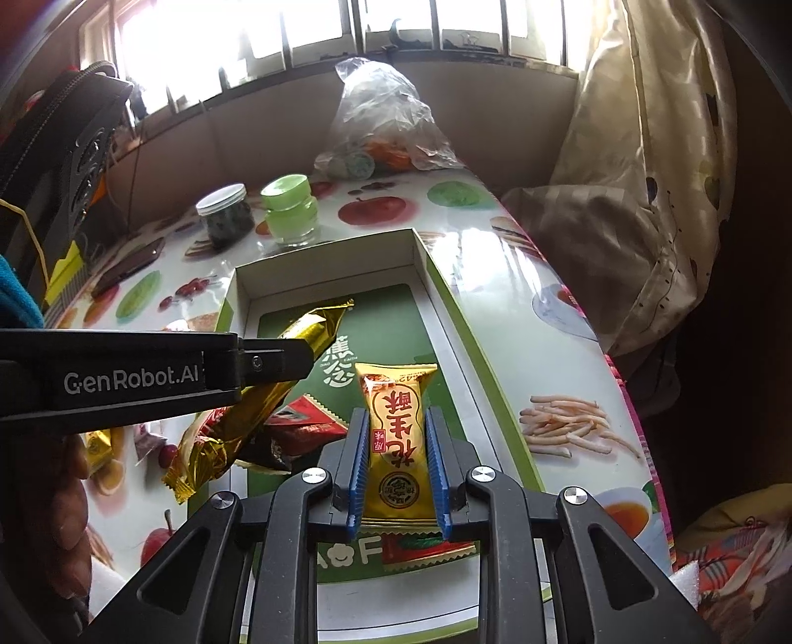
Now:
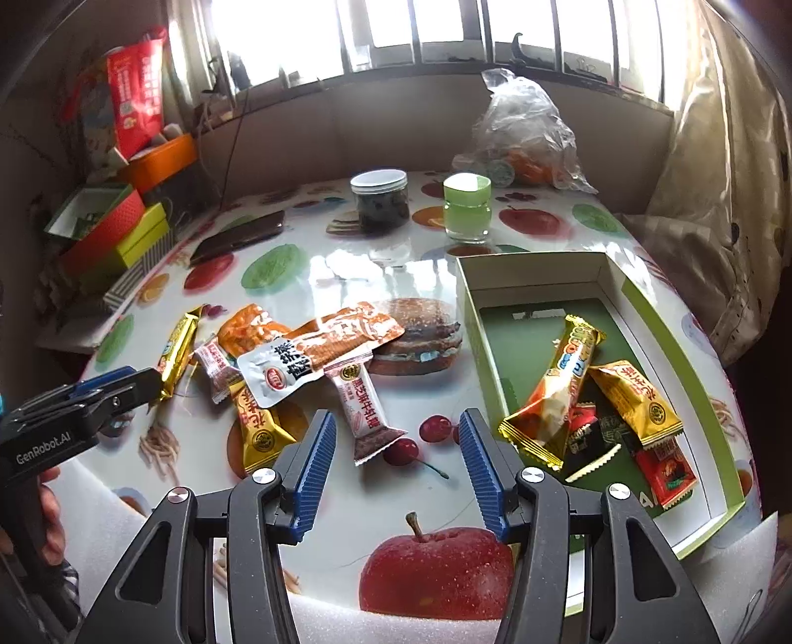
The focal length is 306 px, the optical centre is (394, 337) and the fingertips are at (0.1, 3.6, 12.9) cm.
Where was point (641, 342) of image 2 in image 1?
[448, 333]
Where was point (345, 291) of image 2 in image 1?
[175, 312]
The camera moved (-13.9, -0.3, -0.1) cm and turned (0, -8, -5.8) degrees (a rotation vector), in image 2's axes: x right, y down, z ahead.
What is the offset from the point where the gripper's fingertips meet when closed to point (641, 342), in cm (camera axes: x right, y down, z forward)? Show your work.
Same point in image 1: (448, 333)
Lens distortion: too large to triangulate
Estimated depth ≈ 18.8 cm
Right of the camera ≈ 20.1 cm
Down from the camera ≈ 0.4 cm
Offset = (right, down, depth) - fingertips = (20.1, 0.4, 18.8) - (0.1, 3.6, 12.9) = (20.0, -3.2, 5.9) cm
Between the fingers? no
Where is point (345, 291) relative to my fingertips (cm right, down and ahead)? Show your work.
Same point in image 1: (175, 312)
Lens distortion: too large to triangulate
Estimated depth ≈ 28.3 cm
Right of the camera = (x - centre x) * depth / focal length = (345 - 394) * 28.3 / 306 = -4.5 cm
Down from the camera = (y - centre y) * depth / focal length = (291 - 337) * 28.3 / 306 = -4.3 cm
Offset = (right, down, depth) - fingertips = (-4.5, -4.3, 28.3) - (0.1, 3.6, 12.9) = (-4.6, -7.9, 15.4) cm
Between the fingers? no
